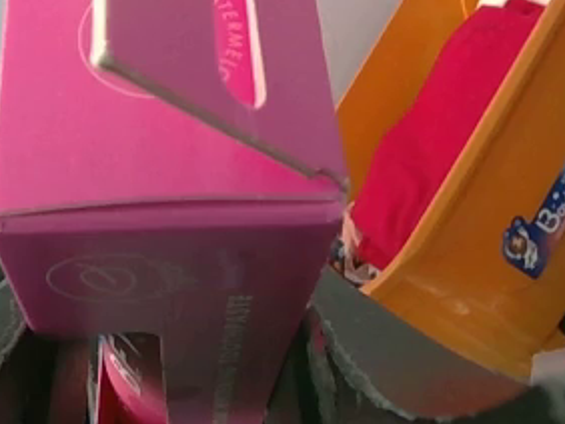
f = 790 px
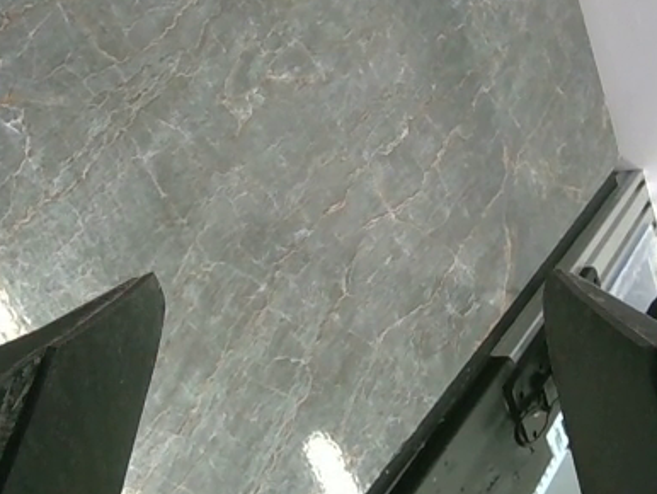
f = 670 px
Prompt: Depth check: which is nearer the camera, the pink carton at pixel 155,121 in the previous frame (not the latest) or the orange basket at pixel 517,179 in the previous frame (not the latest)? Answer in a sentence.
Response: In the depth comparison of the pink carton at pixel 155,121 in the previous frame (not the latest) and the orange basket at pixel 517,179 in the previous frame (not the latest), the closer one is the pink carton.

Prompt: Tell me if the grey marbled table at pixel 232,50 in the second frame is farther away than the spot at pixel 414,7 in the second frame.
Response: no

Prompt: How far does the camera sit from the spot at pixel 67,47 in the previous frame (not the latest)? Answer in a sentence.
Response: Seen from the camera, the spot at pixel 67,47 in the previous frame (not the latest) lies at a depth of 74 millimeters.

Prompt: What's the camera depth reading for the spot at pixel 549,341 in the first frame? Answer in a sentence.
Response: The distance between the lens and the spot at pixel 549,341 in the first frame is 616 millimeters.

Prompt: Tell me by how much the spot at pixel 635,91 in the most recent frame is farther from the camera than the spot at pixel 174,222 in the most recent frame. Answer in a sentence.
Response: The depth offset of the spot at pixel 635,91 in the most recent frame relative to the spot at pixel 174,222 in the most recent frame is 400 millimeters.

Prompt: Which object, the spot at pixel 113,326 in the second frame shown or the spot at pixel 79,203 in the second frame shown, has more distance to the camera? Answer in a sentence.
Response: Of the spot at pixel 113,326 in the second frame shown and the spot at pixel 79,203 in the second frame shown, the camera is farther from the spot at pixel 79,203 in the second frame shown.

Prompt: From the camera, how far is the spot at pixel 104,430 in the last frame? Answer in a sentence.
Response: Looking through the camera, the spot at pixel 104,430 in the last frame is about 119 millimeters away.

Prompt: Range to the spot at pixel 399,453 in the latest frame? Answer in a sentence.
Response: The spot at pixel 399,453 in the latest frame lies at roughly 451 millimeters from the camera.

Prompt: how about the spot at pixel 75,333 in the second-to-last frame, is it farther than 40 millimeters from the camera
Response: yes

